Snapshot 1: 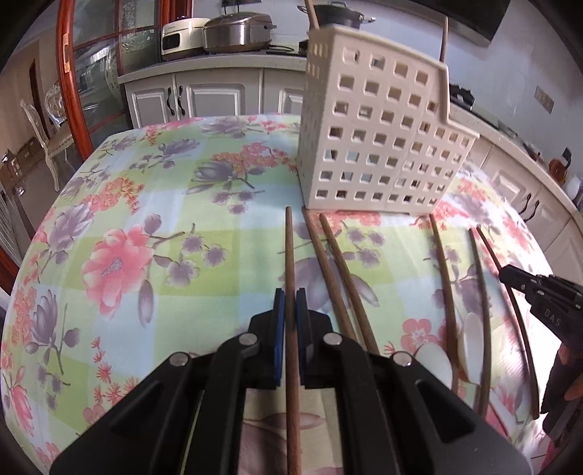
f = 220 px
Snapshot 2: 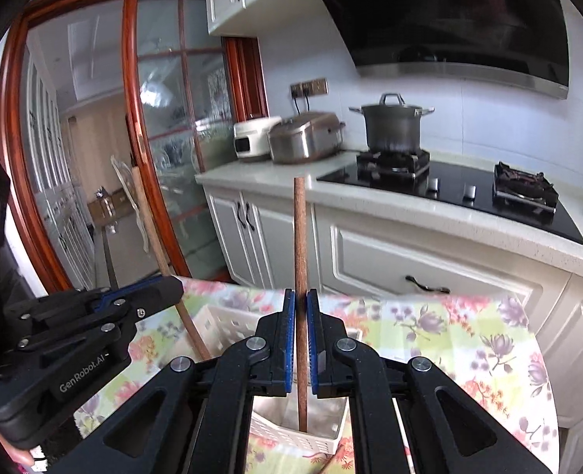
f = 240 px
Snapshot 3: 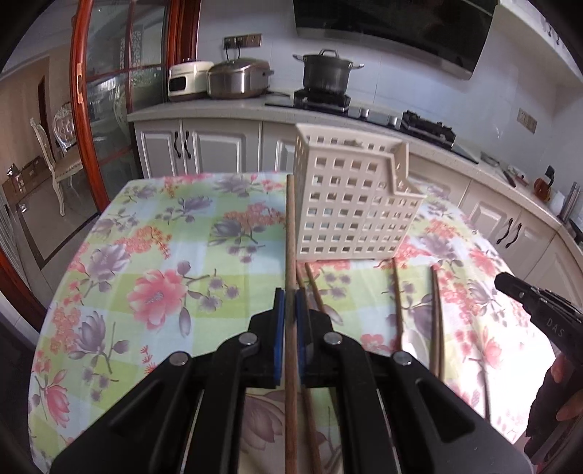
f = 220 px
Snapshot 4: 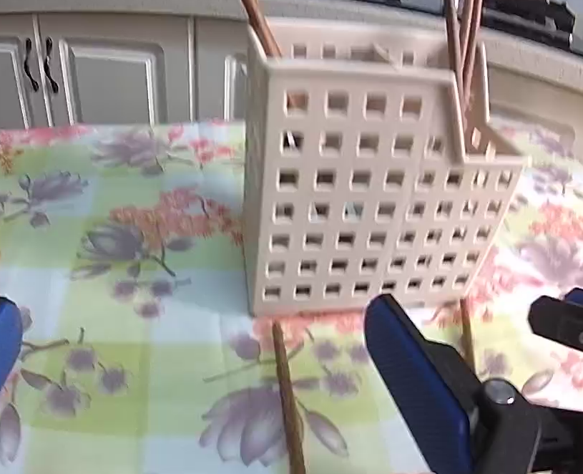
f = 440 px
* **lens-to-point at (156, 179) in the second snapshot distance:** 114.1 cm
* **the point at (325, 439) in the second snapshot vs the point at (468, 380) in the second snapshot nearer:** the point at (325, 439) in the second snapshot
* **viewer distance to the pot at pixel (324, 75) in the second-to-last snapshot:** 69.3 cm
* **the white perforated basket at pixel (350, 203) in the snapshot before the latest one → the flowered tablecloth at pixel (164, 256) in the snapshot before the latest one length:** 23.9 cm
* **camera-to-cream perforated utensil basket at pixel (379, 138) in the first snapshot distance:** 14.2 cm
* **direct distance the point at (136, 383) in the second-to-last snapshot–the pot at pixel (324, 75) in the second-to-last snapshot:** 98.9 cm
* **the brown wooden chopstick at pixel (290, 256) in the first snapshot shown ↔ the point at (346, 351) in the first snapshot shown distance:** 9.1 cm
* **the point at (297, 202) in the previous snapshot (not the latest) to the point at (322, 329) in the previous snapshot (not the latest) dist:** 17.7 cm
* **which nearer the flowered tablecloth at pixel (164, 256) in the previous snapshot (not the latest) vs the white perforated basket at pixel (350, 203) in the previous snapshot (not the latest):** the white perforated basket
